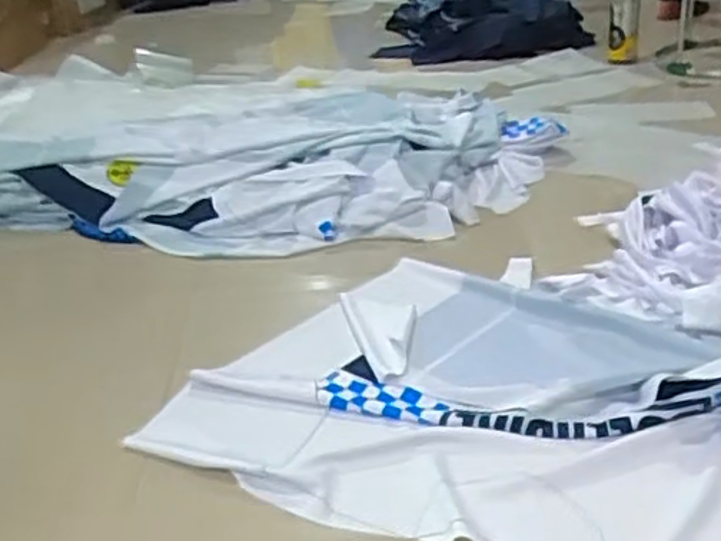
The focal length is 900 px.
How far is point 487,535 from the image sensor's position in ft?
2.38

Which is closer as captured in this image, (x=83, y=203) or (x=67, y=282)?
(x=67, y=282)

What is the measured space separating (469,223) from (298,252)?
25.3 centimetres

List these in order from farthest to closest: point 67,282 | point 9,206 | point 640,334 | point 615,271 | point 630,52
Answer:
point 630,52 → point 9,206 → point 67,282 → point 615,271 → point 640,334

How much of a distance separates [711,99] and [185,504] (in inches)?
57.99

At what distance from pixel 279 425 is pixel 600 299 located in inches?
15.36

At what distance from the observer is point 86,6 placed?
95.27 inches

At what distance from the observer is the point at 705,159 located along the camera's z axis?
4.839ft

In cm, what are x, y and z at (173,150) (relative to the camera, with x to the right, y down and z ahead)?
(-28.3, -18.2, 136.9)

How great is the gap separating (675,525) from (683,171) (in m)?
0.88

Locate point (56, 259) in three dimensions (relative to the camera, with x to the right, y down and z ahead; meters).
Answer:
(-0.417, -0.015, 1.248)

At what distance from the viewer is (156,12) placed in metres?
2.58

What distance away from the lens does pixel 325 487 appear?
78.9 centimetres

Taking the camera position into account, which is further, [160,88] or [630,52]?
[630,52]

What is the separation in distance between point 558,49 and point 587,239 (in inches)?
44.43

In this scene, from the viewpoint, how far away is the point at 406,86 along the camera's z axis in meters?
1.93

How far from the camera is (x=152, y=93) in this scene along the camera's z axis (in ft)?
6.04

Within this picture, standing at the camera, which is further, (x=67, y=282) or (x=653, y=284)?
(x=67, y=282)

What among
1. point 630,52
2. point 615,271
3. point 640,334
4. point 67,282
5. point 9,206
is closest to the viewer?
point 640,334

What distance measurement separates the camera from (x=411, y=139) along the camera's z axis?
1362mm

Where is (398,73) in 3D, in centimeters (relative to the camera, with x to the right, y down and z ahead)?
(8.6, -44.9, 204.0)

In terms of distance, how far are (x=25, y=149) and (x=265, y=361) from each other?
2.137ft

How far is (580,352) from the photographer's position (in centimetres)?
97.9
